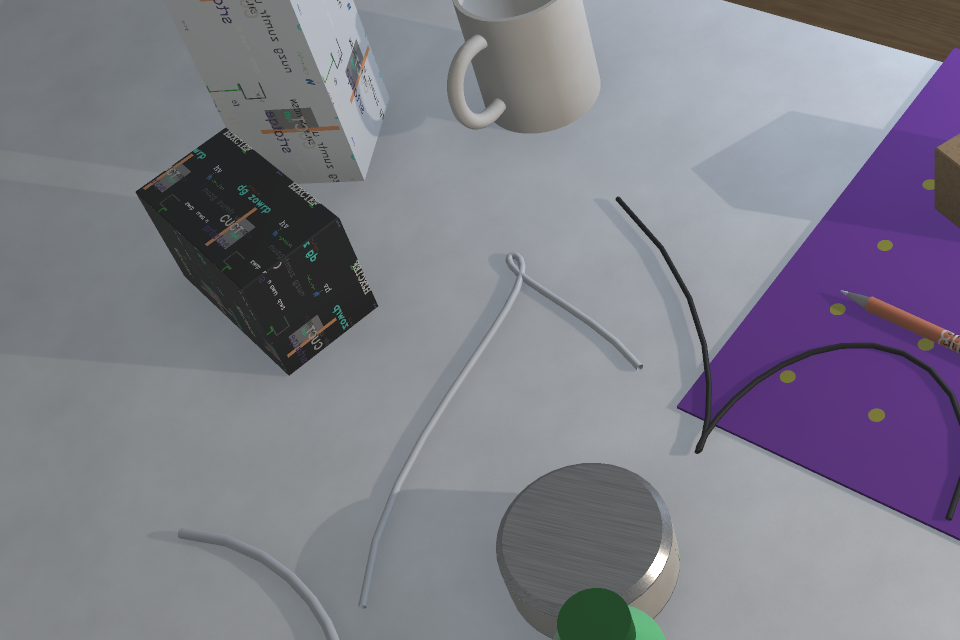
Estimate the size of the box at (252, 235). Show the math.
Physical size ≈ 14.2 cm
Opposite edges: (189, 153), (334, 340)
Size in the image = sqrt((334 - 189)^2 + (340 - 153)^2) = 237 px
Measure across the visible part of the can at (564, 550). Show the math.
Physical size ≈ 8.4 cm
Opposite edges: (498, 564), (673, 529)
Size in the image = sqrt((673 - 498)^2 + (564 - 529)^2) = 178 px
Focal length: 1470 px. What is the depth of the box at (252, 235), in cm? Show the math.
Distance from the camera = focal length * physical size / size in the image = 1470 * 14.2 / 237 = 88.1 cm
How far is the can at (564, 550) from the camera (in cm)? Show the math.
Distance from the camera = focal length * physical size / size in the image = 1470 * 8.4 / 178 = 69.4 cm
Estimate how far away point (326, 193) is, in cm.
94.2
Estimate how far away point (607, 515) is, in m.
0.70
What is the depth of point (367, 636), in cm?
72.8
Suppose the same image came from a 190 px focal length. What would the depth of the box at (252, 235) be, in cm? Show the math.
Distance from the camera = focal length * physical size / size in the image = 190 * 14.2 / 237 = 11.4 cm
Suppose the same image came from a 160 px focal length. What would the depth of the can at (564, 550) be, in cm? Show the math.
Distance from the camera = focal length * physical size / size in the image = 160 * 8.4 / 178 = 7.6 cm
